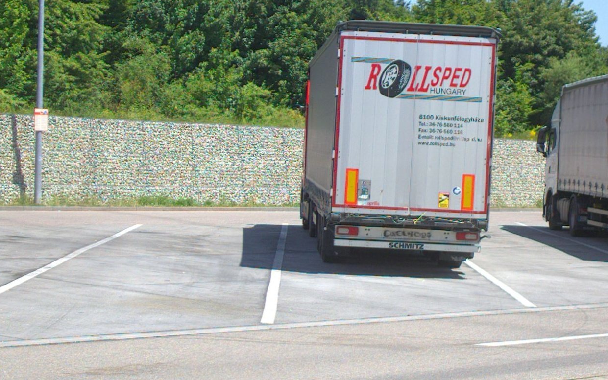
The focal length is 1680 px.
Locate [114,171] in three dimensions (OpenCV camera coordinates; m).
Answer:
(-5.68, -0.55, 50.46)

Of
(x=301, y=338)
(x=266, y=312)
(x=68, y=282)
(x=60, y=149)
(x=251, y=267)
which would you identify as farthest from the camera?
(x=60, y=149)

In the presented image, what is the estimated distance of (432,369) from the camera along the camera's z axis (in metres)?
14.0

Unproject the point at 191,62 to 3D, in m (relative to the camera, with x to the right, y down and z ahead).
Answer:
(-3.81, -4.29, 56.82)

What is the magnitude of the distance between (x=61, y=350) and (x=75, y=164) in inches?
1351

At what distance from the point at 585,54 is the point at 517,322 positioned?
51161 mm

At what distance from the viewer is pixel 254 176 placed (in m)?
54.5

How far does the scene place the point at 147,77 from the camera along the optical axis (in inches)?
2152

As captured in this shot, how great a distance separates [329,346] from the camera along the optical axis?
53.0 ft

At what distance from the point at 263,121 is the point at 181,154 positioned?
18.3 ft

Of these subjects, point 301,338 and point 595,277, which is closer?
point 301,338

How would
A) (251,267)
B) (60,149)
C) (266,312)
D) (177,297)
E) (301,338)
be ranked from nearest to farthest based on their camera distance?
1. (301,338)
2. (266,312)
3. (177,297)
4. (251,267)
5. (60,149)

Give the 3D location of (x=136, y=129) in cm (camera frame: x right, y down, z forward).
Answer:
(-511, -183, 5128)

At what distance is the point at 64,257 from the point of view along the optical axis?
27.7m

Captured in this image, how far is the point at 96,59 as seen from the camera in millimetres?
52787

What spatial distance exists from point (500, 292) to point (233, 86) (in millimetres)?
33939

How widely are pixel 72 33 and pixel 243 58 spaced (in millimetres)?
7055

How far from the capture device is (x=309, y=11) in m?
60.0

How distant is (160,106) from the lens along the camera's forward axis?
5399 cm

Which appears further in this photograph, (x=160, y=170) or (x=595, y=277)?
(x=160, y=170)

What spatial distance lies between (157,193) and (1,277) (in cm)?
2801

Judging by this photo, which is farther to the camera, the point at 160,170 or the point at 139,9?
the point at 139,9

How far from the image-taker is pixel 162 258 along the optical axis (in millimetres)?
28574
